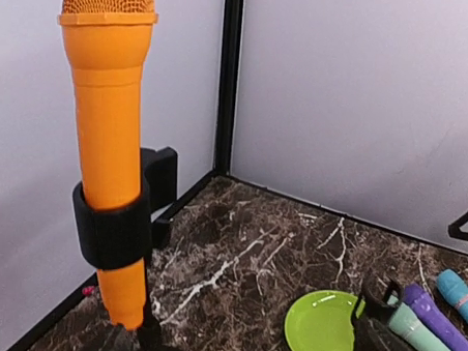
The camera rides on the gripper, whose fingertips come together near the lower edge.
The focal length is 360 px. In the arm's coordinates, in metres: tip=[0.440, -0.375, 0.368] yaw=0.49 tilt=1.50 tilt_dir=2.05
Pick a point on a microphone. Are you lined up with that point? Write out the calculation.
Microphone: at (109, 103)
Where the gripper would land, going straight down: below the image
Gap right in the image: about -0.062 m
Gap up in the image: about 0.096 m
Image right, in the arm's axes = (cos(yaw), sin(yaw)) = (cos(0.49), sin(0.49)) = (0.882, 0.471)
Image up, in the arm's axes = (-sin(yaw), cos(yaw)) = (-0.471, 0.882)
Move = gap right * image right + gap up * image up = -0.062 * (0.882, 0.471) + 0.096 * (-0.471, 0.882) = (-0.100, 0.055) m
Goal = tip + move = (0.440, -0.375) + (-0.100, 0.055) = (0.340, -0.320) m
Length of the move = sqrt((-0.100)^2 + 0.055^2) = 0.114 m
Lined up (within 0.02 m)? 0.114 >= 0.02, so no
